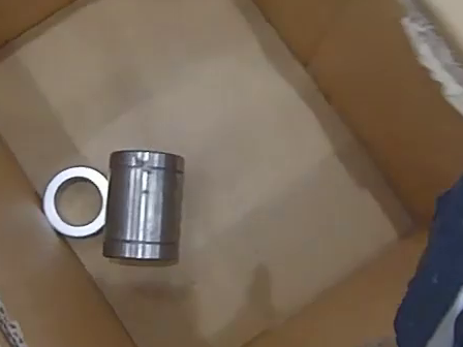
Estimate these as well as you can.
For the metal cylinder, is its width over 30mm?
yes
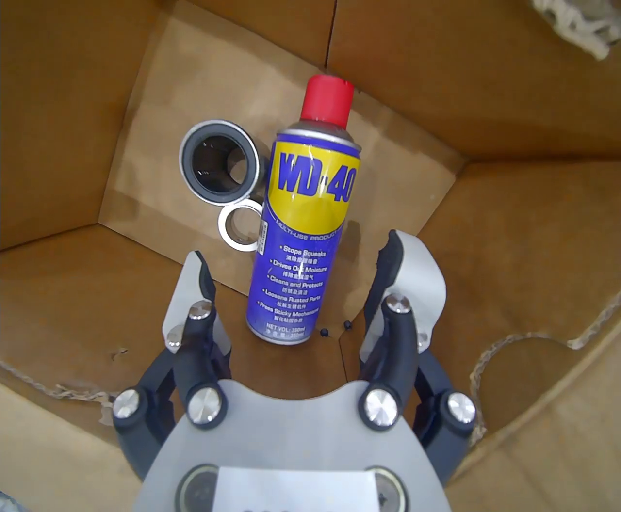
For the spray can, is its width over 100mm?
no
